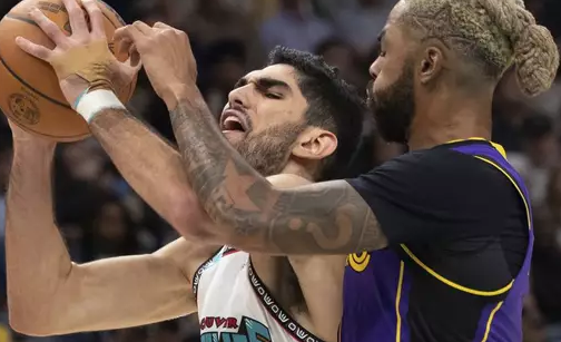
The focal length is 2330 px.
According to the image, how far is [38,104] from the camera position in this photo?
6.75 metres

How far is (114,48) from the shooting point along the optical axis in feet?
21.5

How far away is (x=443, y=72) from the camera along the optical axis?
20.6 ft

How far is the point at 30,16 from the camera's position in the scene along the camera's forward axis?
662cm

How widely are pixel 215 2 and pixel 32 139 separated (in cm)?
1195

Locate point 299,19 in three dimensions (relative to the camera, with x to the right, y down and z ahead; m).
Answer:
(0.17, -1.31, 20.16)

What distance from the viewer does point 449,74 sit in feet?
20.6

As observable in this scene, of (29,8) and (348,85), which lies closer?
(29,8)

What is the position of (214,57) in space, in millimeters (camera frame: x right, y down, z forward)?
(-534, -915, 18802)

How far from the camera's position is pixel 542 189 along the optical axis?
61.0 ft

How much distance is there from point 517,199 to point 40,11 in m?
1.47

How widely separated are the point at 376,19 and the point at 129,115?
48.7ft

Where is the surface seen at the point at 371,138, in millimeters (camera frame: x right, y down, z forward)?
(685, -244, 17621)

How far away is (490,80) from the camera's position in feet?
21.0

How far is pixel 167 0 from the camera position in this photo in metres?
19.6

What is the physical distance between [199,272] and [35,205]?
598mm

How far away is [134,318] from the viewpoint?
8108 mm

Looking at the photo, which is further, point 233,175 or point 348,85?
point 348,85

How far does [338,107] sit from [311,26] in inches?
498

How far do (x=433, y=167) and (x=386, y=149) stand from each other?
1168 centimetres

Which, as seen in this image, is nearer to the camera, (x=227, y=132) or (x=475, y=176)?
(x=475, y=176)
